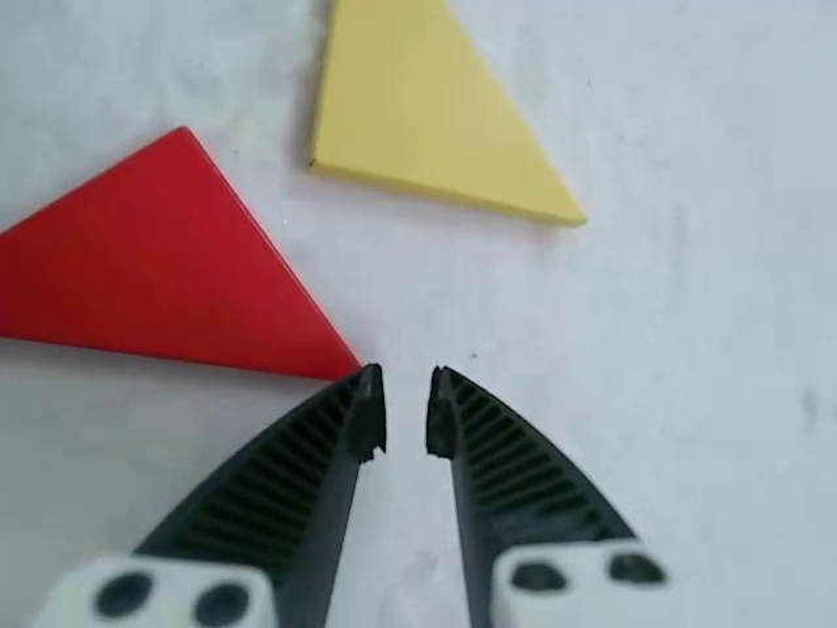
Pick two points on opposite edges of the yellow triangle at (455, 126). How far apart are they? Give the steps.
Real size ≈ 3.7 cm
Endpoints: (439, 199), (473, 45)
Apparent size = √((473 − 439)² + (199 − 45)²) = 158 px
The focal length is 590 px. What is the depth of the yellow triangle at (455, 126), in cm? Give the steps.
Depth = focal length × real size ÷ apparent size = 590 × 3.7 ÷ 158 = 13.8 cm
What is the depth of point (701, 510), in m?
0.167
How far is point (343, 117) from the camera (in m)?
0.134
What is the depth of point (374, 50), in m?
0.137
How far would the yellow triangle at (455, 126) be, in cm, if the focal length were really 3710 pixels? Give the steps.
Depth = focal length × real size ÷ apparent size = 3710 × 3.7 ÷ 158 = 86.9 cm
